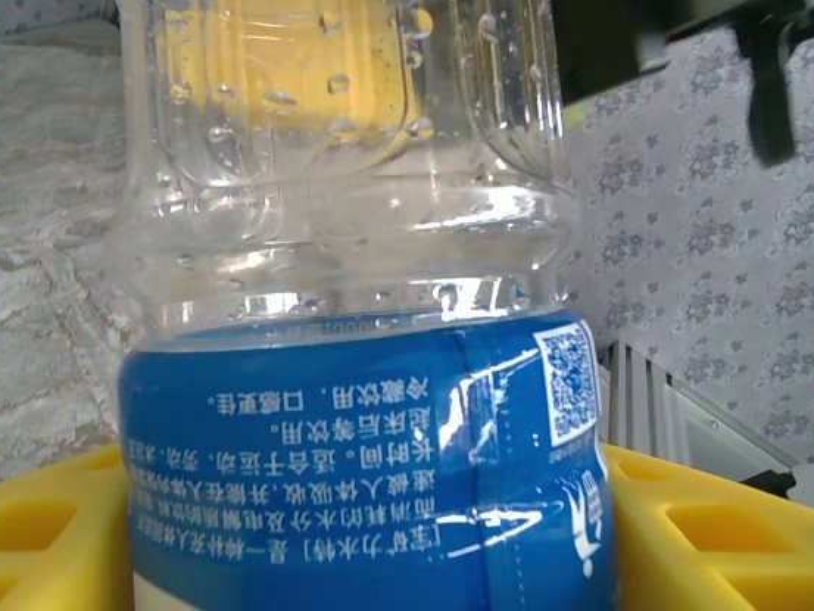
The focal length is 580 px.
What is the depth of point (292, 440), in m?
0.053
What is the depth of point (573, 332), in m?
0.065
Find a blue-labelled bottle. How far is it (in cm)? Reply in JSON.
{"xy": [361, 405], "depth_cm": 5.3}
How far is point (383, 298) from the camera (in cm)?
6.8
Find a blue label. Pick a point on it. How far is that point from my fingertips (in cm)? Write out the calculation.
Where the fingertips would meet: at (374, 475), depth ≈ 9.3 cm
Blue label: at (420, 470), depth ≈ 5.4 cm
Forward = object depth − fingertip depth = 5.4 − 9.3 = -3.9 cm
Right of the fingertips ≈ 0.4 cm
Down from the fingertips ≈ -1.5 cm
Distance = √(forward² + right² + down²) = √((-3.9)² + 0.4² + (-1.5)²) = 4.2 cm
